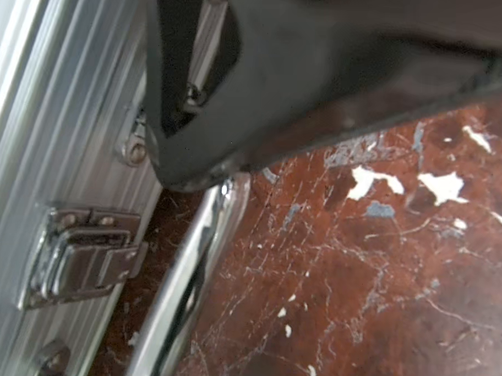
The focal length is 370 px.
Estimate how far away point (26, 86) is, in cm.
8.0
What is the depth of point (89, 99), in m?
0.090
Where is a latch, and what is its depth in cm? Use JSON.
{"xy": [88, 255], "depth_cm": 10.2}
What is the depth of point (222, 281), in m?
0.141
